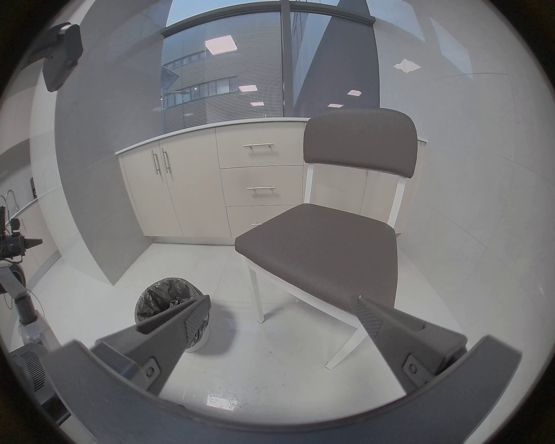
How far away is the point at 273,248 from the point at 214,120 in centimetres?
124.1

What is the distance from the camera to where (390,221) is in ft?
1.409

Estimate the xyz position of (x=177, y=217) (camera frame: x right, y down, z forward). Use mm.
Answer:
(-682, -32, 901)

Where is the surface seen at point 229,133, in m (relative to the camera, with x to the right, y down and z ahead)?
(-0.242, -0.447, 0.665)

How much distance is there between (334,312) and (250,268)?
0.239m

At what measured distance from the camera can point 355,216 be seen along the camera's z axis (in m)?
0.491

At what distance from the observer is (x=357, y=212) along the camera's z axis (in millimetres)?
866

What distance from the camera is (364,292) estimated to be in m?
0.216

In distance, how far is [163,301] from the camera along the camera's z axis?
0.449m

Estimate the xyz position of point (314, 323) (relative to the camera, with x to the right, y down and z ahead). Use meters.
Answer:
(0.162, 0.438, 0.565)

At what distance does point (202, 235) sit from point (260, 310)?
683 millimetres

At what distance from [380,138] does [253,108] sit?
101.1cm

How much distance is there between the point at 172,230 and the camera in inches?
37.46

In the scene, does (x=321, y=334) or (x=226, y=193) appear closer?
(x=321, y=334)

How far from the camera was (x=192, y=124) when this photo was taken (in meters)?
1.033

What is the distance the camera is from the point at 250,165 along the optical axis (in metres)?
0.747

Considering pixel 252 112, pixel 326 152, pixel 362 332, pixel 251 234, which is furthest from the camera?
pixel 252 112

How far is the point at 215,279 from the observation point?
2.580 ft

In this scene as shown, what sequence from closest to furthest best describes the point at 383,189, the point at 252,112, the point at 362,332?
the point at 362,332 → the point at 383,189 → the point at 252,112

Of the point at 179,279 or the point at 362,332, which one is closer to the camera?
the point at 362,332

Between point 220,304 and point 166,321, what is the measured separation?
2.390 ft

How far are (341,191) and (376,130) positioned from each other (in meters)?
0.460

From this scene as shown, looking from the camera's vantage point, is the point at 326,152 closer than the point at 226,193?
Yes
